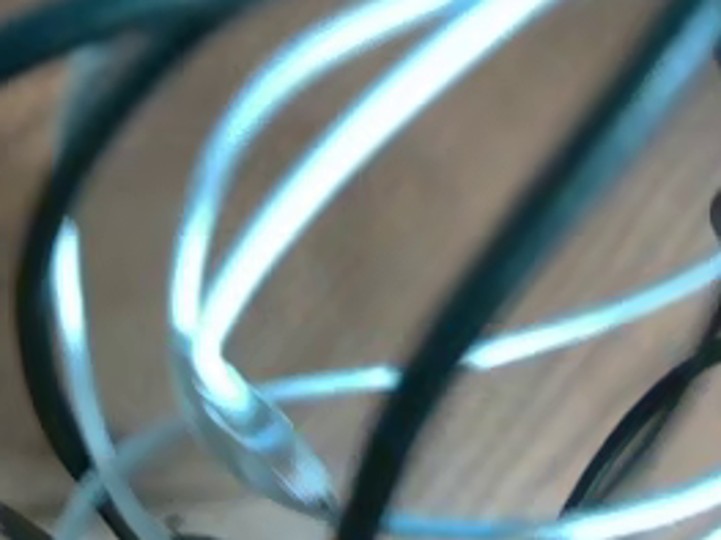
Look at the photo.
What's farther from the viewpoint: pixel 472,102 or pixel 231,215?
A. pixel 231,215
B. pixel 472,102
B

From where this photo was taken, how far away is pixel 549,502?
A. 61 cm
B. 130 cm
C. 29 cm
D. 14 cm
C

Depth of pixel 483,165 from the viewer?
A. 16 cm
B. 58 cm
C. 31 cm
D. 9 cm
C

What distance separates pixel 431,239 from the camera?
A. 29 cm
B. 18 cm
A

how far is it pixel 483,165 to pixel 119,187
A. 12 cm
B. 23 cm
A

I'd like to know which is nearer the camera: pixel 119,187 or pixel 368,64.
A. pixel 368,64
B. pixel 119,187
B

